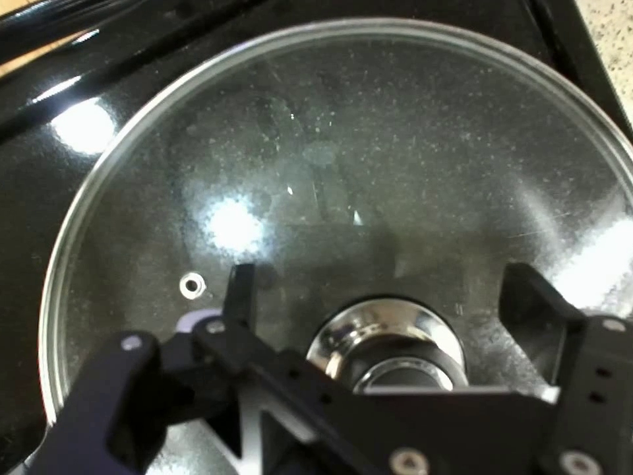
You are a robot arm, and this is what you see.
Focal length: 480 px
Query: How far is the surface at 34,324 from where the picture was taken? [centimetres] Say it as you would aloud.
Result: twenty-six centimetres
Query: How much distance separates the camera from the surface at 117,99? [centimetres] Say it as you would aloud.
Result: twenty-five centimetres
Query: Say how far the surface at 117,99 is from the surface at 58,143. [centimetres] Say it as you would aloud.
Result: four centimetres
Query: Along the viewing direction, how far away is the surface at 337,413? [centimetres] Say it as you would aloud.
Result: eight centimetres
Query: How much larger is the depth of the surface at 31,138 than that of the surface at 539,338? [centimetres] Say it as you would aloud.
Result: ten centimetres
